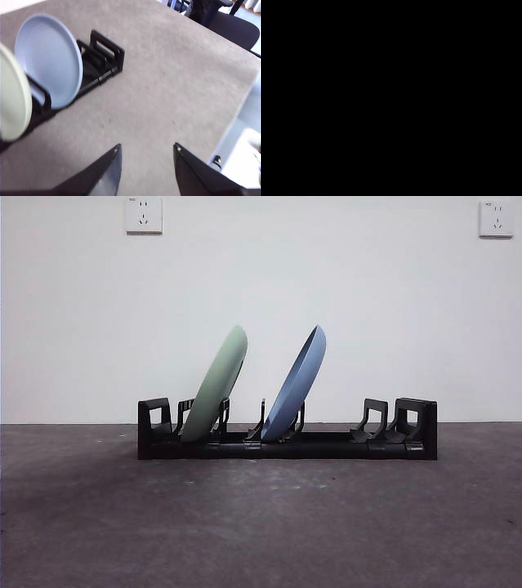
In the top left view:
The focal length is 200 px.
Does the robot need to move its hand up or down, as its camera sees things, to point at the blue plate @ 50,59?
up
lateral delta fingertips to the green plate @ 13,101
Use metres. Round it. Just the number. Count right as positive.
-0.26
To center the gripper on the blue plate @ 50,59, go left or right?
left
how far in front of the tool tip is the blue plate @ 50,59, along the approach
Use metres. Round it. Just the number.
0.35
Along the gripper's forward direction, how far do the fingertips have left to the green plate @ 13,101 in metres? Round it. Just the number.
0.26
